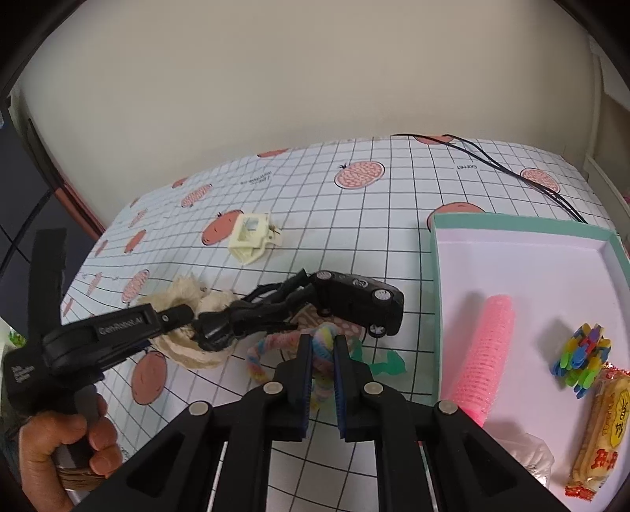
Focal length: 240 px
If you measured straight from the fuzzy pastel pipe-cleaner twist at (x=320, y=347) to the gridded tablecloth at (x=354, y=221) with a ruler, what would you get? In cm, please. 15.2 cm
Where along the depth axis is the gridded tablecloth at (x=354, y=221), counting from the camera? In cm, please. 23.5 cm
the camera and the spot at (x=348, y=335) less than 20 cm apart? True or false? True
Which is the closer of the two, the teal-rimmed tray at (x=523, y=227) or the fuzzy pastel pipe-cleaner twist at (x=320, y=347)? The fuzzy pastel pipe-cleaner twist
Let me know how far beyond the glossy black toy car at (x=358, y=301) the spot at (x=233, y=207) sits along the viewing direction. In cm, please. 17.4 cm
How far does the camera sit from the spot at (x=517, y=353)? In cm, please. 11.6 cm
